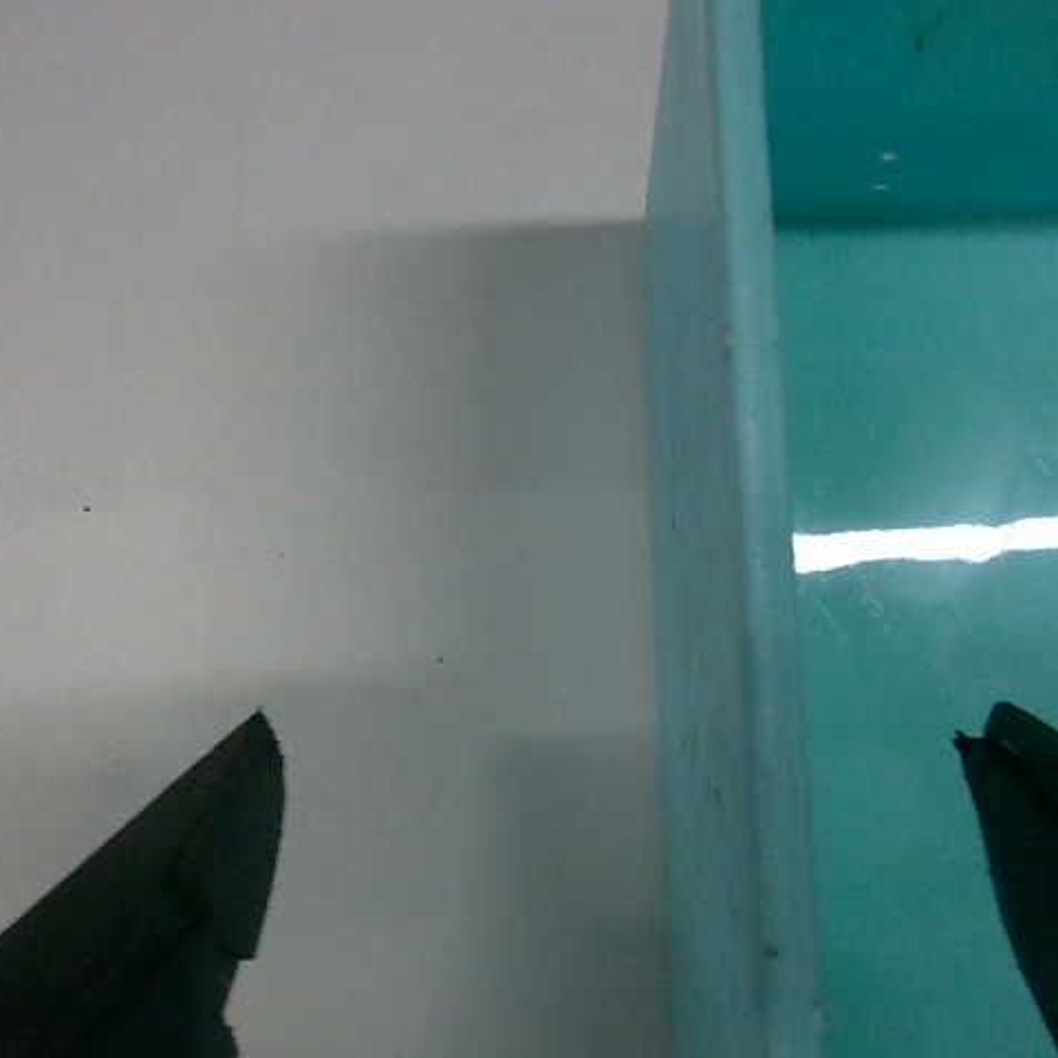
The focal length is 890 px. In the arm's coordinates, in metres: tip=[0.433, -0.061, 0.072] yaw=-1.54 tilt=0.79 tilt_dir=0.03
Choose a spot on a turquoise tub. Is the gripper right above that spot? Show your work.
Turquoise tub: pixel (940, 236)
Spot straight below the gripper: (603, 761)
Gap right in the picture ≈ 0.070 m
Gap up in the picture ≈ 0.100 m
Picture right, in the arm's axes = (cos(yaw), sin(yaw)) = (cos(-1.54), sin(-1.54)) = (0.031, -1.000)
Picture up, in the arm's axes = (-sin(yaw), cos(yaw)) = (1.000, 0.031)
Move = gap right × picture right + gap up × picture up = 0.070 × (0.031, -1.000) + 0.100 × (1.000, 0.031) = (0.102, -0.067) m
New position = tip + move = (0.433, -0.061) + (0.102, -0.067) = (0.535, -0.128) m
Distance to move = √(0.102² + (-0.067)²) = 0.122 m
Lined up (within 0.02 m)? 0.122 ≥ 0.02, so no
